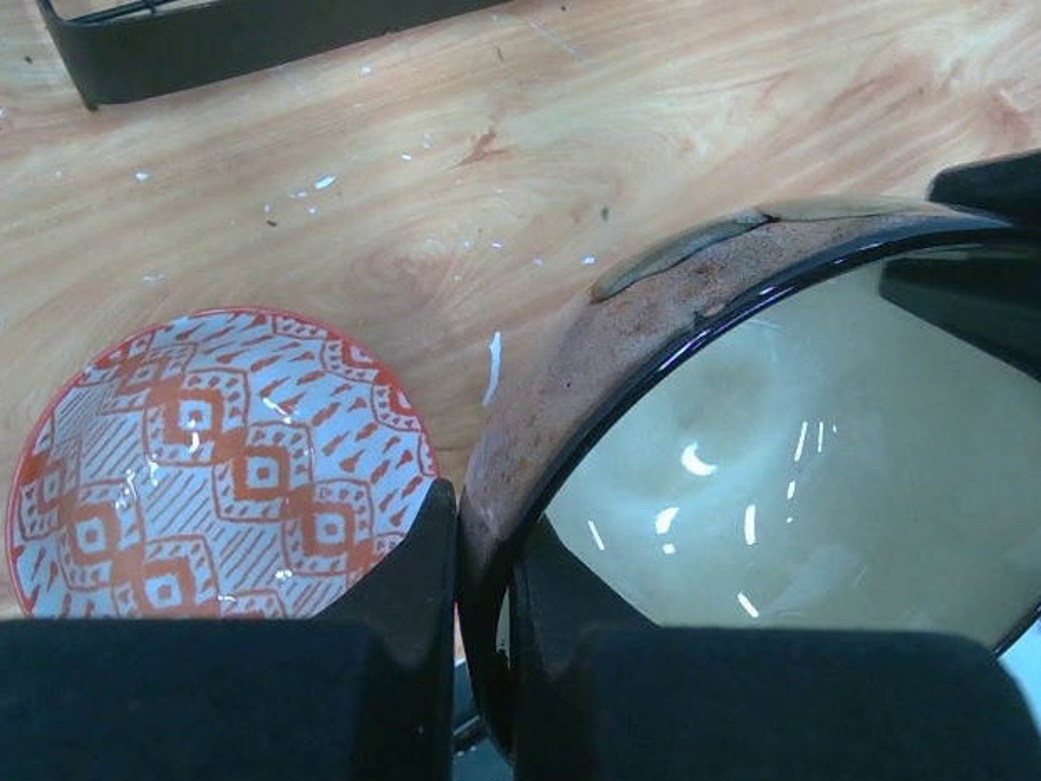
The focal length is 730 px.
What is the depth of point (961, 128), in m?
0.437
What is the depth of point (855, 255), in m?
0.093
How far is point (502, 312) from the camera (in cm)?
32.8
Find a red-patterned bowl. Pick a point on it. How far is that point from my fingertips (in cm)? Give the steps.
Where the fingertips would meet: at (487, 500), depth ~ 14.9 cm
Red-patterned bowl: at (228, 468), depth ~ 24.5 cm
Ahead = object depth - fingertip depth = 24.5 - 14.9 = 9.6 cm
Right of the fingertips ~ -8.8 cm
Down from the fingertips ~ 0.1 cm
Total distance = sqrt(ahead**2 + right**2 + down**2) = sqrt(9.6**2 + (-8.8)**2 + 0.1**2) = 13.0 cm
